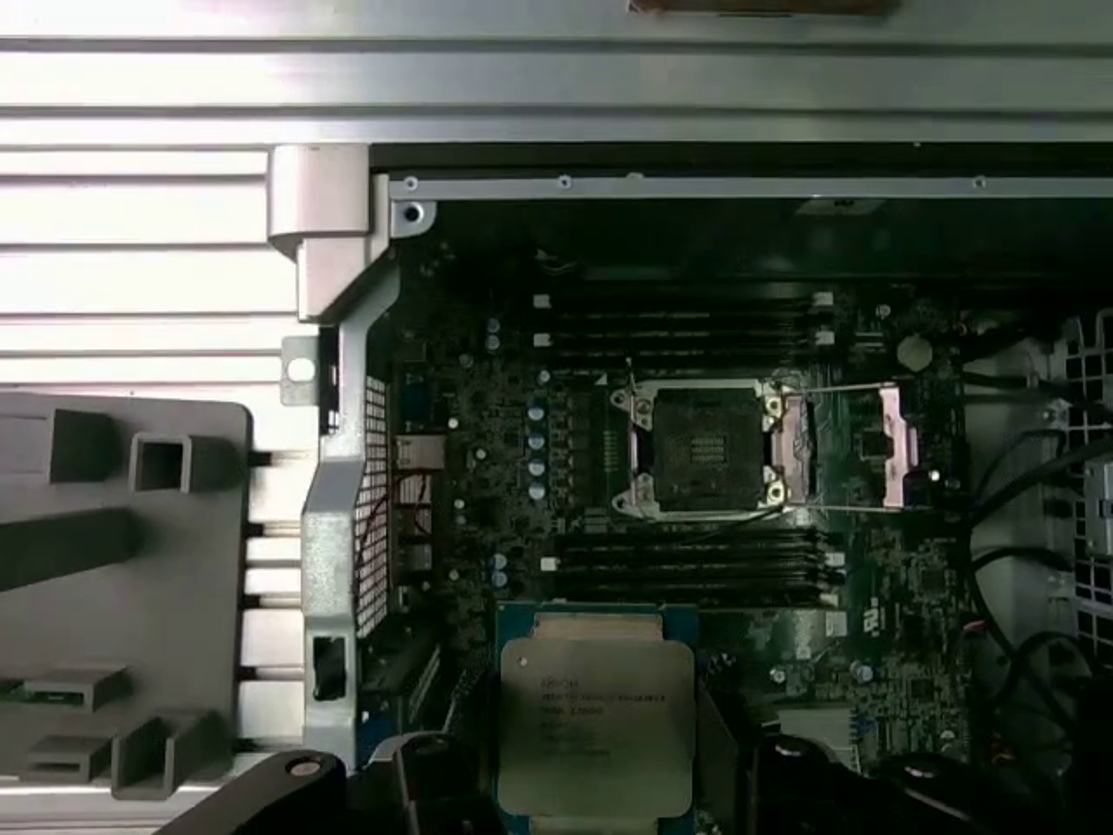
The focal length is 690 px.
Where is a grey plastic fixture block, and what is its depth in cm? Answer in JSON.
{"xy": [105, 590], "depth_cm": 37.6}
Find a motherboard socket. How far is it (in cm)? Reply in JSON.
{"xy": [699, 451], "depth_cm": 37.0}
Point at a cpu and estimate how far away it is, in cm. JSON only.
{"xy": [595, 717], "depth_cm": 15.0}
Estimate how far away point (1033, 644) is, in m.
0.374
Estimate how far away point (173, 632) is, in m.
0.376
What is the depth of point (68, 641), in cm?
37.4
